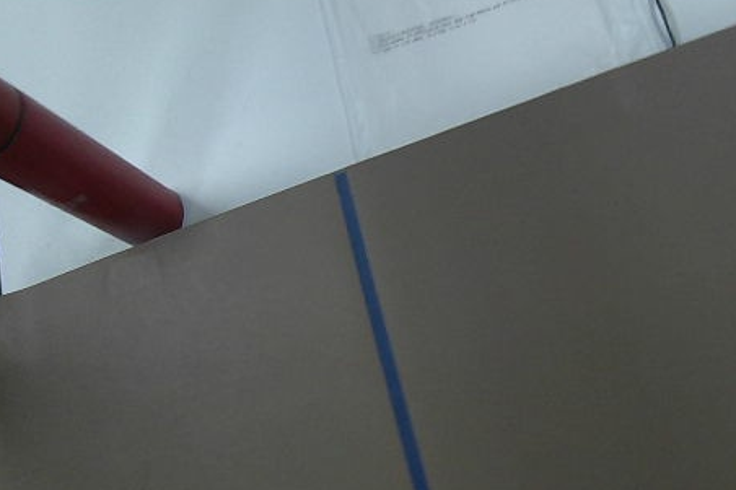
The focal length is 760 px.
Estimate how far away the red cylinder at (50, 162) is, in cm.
57.5
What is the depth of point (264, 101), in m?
0.72
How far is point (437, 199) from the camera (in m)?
0.54
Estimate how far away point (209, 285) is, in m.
0.56
